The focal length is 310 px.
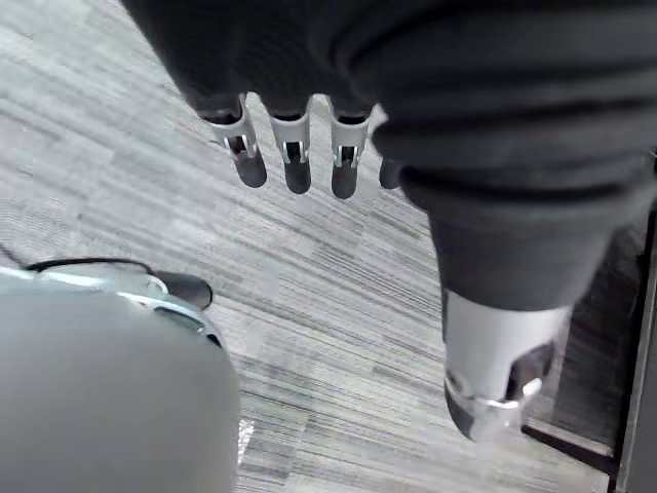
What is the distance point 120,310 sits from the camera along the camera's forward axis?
176 mm

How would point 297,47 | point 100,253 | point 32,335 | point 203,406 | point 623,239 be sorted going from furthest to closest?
1. point 623,239
2. point 100,253
3. point 203,406
4. point 32,335
5. point 297,47

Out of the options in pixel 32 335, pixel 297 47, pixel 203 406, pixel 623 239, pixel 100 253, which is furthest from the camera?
pixel 623 239

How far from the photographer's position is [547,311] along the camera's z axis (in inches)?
2.41

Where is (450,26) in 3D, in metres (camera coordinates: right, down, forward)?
(0.017, -0.034, 0.046)

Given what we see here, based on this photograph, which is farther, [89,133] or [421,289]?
[421,289]

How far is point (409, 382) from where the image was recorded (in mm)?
617

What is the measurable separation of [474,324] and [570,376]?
3.154 feet

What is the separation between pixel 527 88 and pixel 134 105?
58.5cm

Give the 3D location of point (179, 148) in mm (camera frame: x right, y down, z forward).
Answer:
(-248, -170, 493)

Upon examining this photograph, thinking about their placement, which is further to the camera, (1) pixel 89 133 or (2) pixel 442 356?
(2) pixel 442 356

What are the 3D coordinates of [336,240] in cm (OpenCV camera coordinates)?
(0.0, -2.8, 57.6)

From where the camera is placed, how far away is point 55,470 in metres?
0.103

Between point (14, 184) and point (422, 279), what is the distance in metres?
0.678

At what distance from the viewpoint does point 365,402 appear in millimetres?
581

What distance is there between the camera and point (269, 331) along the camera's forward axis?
1.730 ft

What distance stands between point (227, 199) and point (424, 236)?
0.392m

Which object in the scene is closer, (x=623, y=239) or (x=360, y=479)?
(x=360, y=479)

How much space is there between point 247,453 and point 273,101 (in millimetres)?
563

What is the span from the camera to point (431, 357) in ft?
2.096

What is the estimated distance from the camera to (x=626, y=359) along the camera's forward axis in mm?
859

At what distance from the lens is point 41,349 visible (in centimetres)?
12.3

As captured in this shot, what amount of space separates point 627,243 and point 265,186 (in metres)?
1.015
